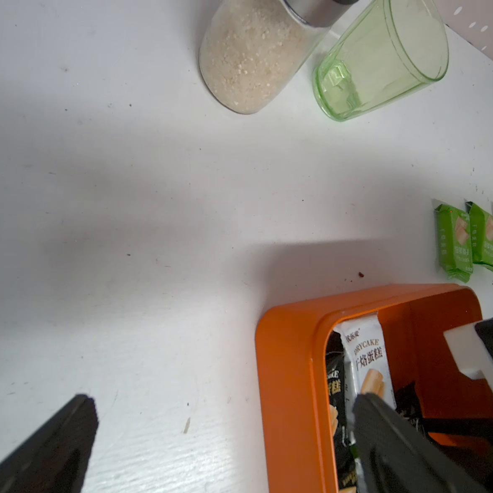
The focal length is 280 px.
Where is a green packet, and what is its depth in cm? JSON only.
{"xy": [483, 222], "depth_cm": 35.1}
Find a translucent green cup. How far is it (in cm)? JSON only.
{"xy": [388, 56], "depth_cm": 19.2}
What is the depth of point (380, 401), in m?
0.087
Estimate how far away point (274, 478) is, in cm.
17.9
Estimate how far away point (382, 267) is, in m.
0.271
